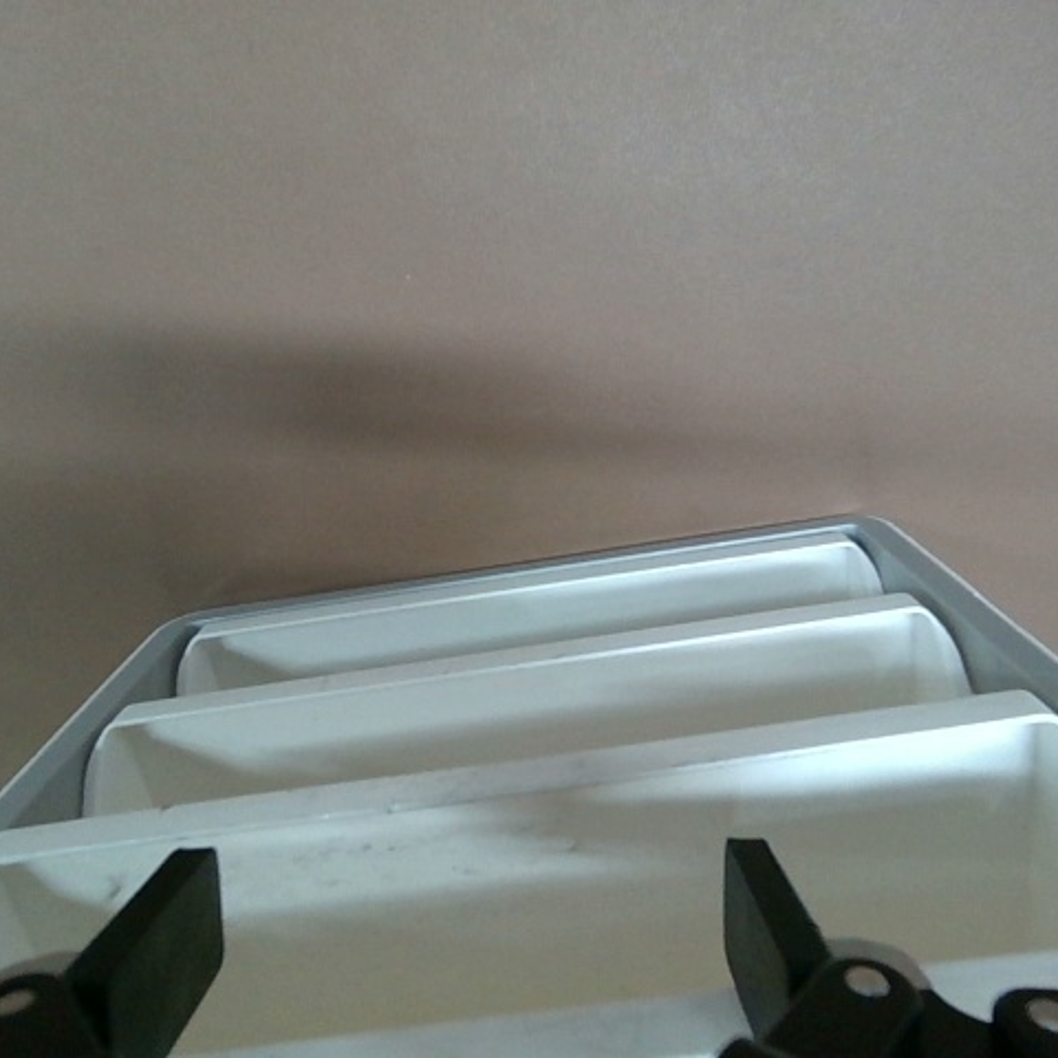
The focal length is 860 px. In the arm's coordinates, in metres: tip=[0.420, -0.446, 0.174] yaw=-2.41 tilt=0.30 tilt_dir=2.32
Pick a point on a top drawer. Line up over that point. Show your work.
Top drawer: at (545, 871)
Spot straight below the gripper: (480, 785)
Gap right in the image ≈ 0.014 m
Gap up in the image ≈ -0.020 m
Image right, in the arm's axes = (cos(yaw), sin(yaw)) = (cos(-2.41), sin(-2.41)) = (-0.744, -0.668)
Image up, in the arm's axes = (-sin(yaw), cos(yaw)) = (0.668, -0.744)
Move = gap right × image right + gap up × image up = 0.014 × (-0.744, -0.668) + (-0.020) × (0.668, -0.744) = (-0.024, 0.006) m
New position = tip + move = (0.420, -0.446) + (-0.024, 0.006) = (0.396, -0.440) m
Distance to move = √((-0.024)² + 0.006²) = 0.025 m
Lined up already (within 0.02 m)? 0.025 ≥ 0.02, so no
